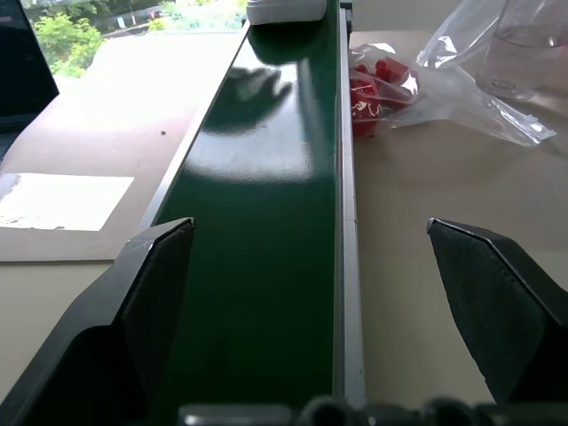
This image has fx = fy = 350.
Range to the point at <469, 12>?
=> 35.7 cm or so.
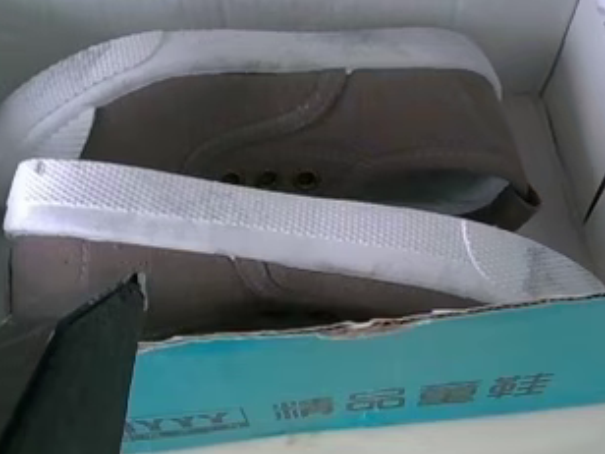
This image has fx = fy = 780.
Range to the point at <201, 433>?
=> 21.0 cm or so.
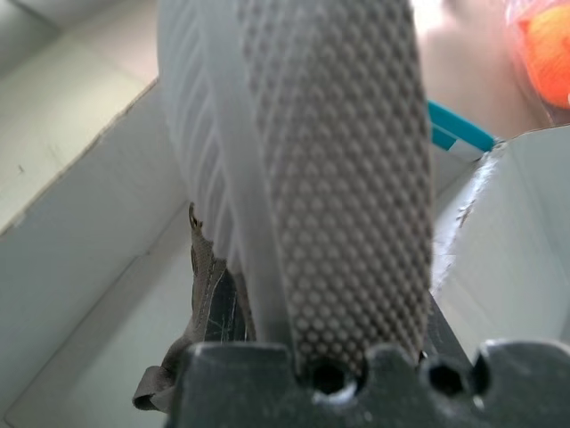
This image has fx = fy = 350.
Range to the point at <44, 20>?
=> 27.2 cm or so.
